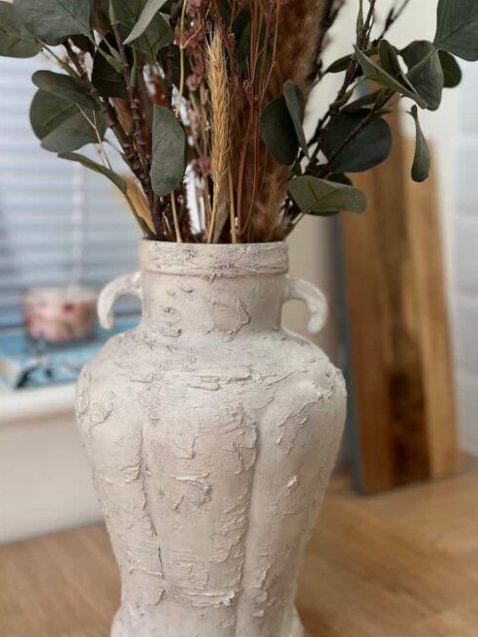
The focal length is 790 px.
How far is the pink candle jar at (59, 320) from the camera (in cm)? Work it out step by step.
Opposite edges: (23, 316), (97, 316)
True span ≈ 9.3 cm
Apparent span = 97 − 23 = 74 px
Distance from the camera = focal length × true span ÷ apparent span = 790 × 9.3 ÷ 74 = 99.3 cm
